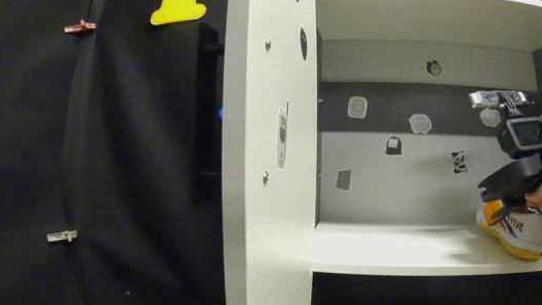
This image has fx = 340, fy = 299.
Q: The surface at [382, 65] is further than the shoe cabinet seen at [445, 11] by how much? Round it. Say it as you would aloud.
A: Nineteen centimetres.
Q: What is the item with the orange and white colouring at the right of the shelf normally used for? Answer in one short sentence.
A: It is a shoe, which is worn on the foot for walking or sport.
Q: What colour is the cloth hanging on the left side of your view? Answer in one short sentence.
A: The cloth on the left is black.
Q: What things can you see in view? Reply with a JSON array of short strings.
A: ["white shelf unit", "stickers", "shoe", "black curtain", "clips", "yellow object", "black device with a screen"]
